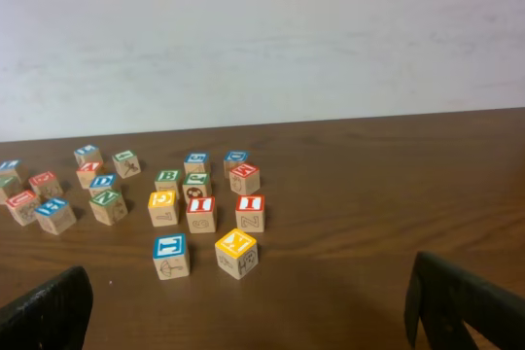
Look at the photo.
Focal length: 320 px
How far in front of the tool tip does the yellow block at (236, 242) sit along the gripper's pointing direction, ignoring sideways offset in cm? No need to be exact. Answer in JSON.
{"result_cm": 18}
